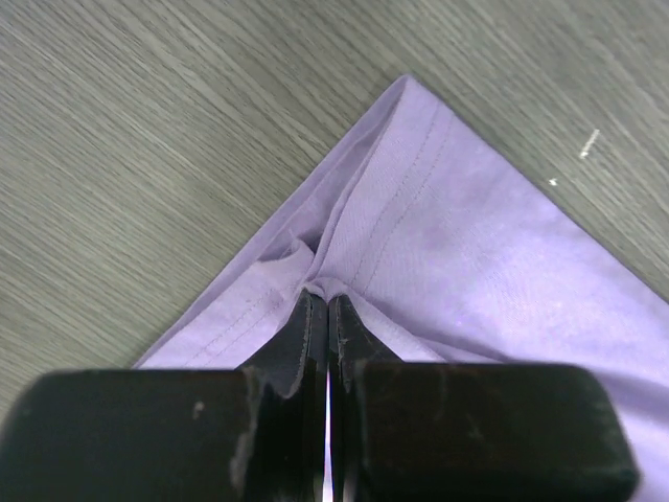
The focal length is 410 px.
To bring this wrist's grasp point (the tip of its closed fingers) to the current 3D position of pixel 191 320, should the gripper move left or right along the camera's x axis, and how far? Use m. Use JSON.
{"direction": "left", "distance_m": 0.058}

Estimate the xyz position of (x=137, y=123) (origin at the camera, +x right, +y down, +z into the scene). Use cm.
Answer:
(-7.2, -4.7, 14.8)

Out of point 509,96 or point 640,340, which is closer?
point 509,96

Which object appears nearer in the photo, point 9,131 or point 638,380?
point 9,131

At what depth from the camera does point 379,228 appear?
15.7 cm

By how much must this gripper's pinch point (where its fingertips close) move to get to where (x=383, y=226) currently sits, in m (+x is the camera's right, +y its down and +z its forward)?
(0.021, -0.028, 0.007)

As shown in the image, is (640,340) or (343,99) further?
(640,340)

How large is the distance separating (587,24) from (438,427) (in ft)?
0.52

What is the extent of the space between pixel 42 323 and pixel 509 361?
0.20 metres

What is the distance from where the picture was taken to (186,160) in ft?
0.50

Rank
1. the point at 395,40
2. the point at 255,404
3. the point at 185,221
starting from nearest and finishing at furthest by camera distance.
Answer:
the point at 255,404, the point at 395,40, the point at 185,221

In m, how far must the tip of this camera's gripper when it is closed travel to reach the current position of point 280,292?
0.02

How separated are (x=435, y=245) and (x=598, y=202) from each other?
0.215ft

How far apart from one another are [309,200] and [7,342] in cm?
15.1

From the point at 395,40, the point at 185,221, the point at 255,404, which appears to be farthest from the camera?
the point at 185,221

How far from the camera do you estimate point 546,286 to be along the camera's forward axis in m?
0.16

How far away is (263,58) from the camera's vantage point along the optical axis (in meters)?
0.14

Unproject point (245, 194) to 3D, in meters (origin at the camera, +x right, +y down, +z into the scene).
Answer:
(-0.035, -0.023, 0.157)

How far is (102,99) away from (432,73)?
0.383ft

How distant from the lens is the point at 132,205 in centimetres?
15.9

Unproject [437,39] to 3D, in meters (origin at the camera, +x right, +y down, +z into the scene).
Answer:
(0.035, -0.072, 0.138)

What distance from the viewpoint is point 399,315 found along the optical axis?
16.8 cm

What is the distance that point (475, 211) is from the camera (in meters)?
0.15

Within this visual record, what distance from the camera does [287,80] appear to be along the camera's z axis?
143mm

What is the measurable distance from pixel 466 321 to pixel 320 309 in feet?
0.24

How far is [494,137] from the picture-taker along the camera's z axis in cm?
14.9

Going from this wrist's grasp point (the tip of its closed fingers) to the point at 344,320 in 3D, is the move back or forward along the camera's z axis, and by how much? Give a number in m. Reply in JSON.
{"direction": "back", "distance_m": 0.039}
